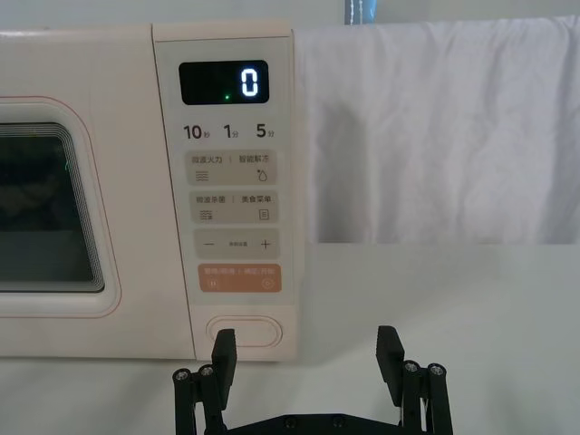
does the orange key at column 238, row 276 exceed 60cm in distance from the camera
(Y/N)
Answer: N
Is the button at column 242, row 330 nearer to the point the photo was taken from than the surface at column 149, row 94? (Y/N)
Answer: N
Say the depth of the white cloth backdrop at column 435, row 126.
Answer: The depth of the white cloth backdrop at column 435, row 126 is 53.9cm.
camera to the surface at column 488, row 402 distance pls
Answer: Along the camera's viewing axis, the surface at column 488, row 402 is 25.9cm out.
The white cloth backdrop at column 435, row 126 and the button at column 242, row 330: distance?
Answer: In the real scene, the white cloth backdrop at column 435, row 126 and the button at column 242, row 330 are separated by 43.5cm, point to point.
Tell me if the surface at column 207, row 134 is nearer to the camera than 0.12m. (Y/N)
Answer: N
